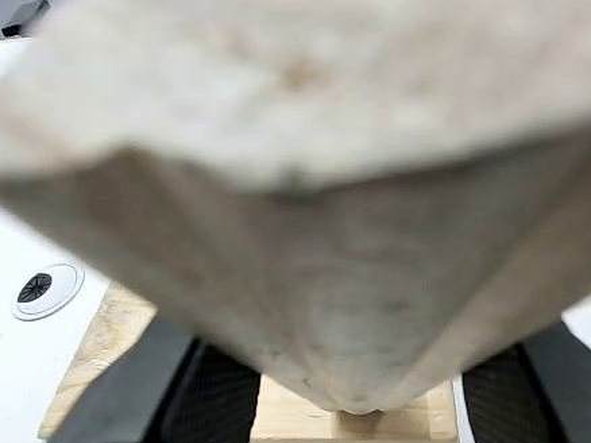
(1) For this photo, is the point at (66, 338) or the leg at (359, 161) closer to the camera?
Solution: leg at (359, 161)
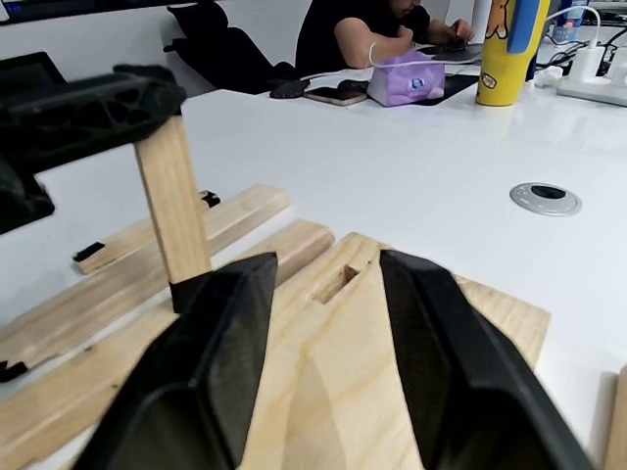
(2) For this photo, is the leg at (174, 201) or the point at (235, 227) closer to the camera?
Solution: leg at (174, 201)
